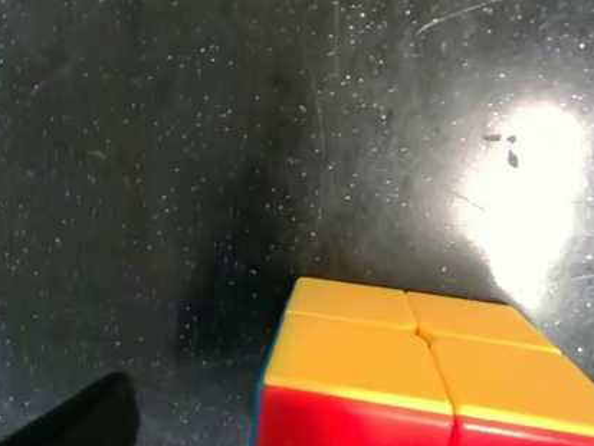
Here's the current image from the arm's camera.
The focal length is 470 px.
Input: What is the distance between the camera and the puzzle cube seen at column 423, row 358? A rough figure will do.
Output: 0.08 meters
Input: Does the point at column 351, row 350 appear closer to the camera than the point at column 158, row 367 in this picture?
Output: yes
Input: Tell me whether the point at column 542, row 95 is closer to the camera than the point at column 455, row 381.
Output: no
